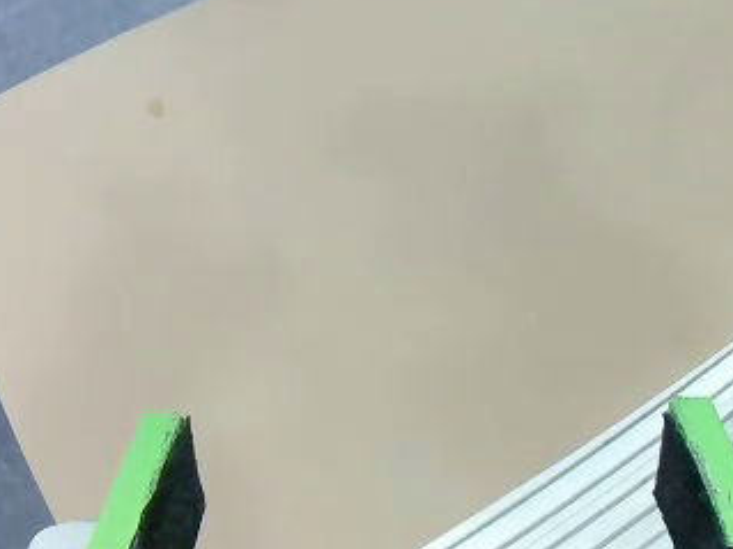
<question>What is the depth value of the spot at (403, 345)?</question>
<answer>76.3 cm</answer>
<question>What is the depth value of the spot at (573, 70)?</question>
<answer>85.6 cm</answer>
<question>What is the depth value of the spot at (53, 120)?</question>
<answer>81.9 cm</answer>
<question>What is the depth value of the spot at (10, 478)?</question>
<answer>156.6 cm</answer>
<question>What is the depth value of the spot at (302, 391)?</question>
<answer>74.7 cm</answer>
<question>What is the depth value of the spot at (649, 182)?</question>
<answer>81.9 cm</answer>
